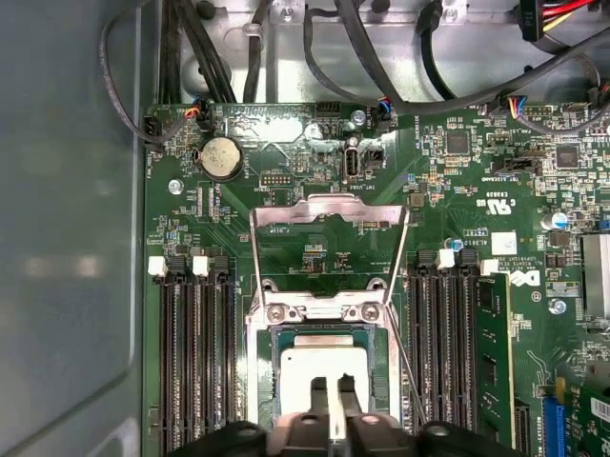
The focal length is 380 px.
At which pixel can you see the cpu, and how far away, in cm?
(310, 366), 18.1 cm

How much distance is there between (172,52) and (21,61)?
113mm

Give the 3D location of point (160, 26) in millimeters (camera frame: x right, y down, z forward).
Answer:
(-80, -117, 209)

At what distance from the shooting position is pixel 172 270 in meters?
0.175

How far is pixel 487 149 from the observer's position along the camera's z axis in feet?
0.645

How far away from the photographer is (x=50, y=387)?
0.123 m

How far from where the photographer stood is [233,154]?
0.620ft

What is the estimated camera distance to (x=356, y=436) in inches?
3.81

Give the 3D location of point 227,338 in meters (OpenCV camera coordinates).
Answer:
(-0.038, 0.052, 0.187)

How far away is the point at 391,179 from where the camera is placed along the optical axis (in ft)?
0.640

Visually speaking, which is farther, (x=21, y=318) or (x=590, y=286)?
(x=590, y=286)

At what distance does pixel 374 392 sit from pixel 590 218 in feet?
0.474

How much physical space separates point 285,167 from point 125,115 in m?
0.077

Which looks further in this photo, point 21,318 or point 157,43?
point 157,43

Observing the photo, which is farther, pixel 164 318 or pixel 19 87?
pixel 164 318

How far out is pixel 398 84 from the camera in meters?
0.213

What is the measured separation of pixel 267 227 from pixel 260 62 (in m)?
0.097

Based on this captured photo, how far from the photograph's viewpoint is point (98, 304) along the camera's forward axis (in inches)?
6.05
